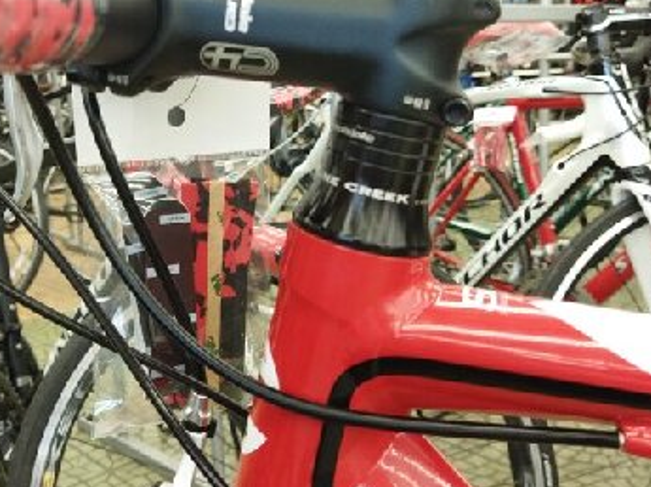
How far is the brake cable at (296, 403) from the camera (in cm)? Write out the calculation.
Opposite edges: (18, 73), (578, 445)
Actual span ≈ 19.5 cm
Span in the image = √((578 − 18)² + (445 − 73)²) = 672 px
Focal length ≈ 880 px
Depth = focal length × actual span / span in the image = 880 × 19.5 / 672 = 25.5 cm
